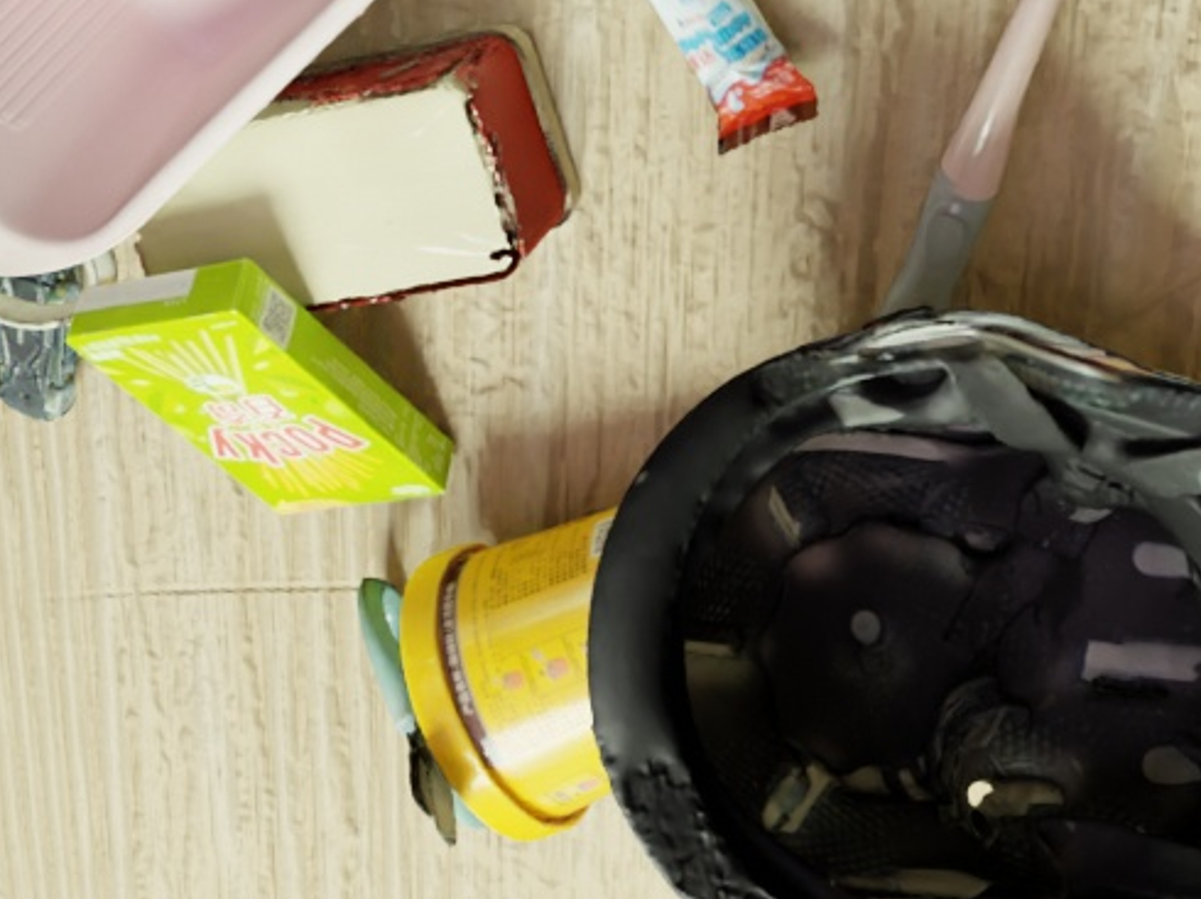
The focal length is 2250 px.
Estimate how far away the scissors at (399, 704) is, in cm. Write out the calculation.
Edges: (367, 578), (457, 844)
Physical size across the line of sight ≈ 11.3 cm
Size in pixels = √((457 − 367)² + (844 − 578)²) = 281 px
Depth = focal length × physical size ÷ size in pixels = 2250 × 11.3 ÷ 281 = 90.5 cm
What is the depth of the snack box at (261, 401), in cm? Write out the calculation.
Edges: (129, 281), (406, 499)
Physical size across the line of sight ≈ 14.2 cm
Size in pixels = √((406 − 129)² + (499 − 281)²) = 352 px
Depth = focal length × physical size ÷ size in pixels = 2250 × 14.2 ÷ 352 = 90.8 cm
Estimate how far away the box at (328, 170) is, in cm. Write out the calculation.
Edges: (134, 246), (566, 150)
Physical size across the line of sight ≈ 17.2 cm
Size in pixels = √((566 − 134)² + (246 − 150)²) = 443 px
Depth = focal length × physical size ÷ size in pixels = 2250 × 17.2 ÷ 443 = 87.4 cm
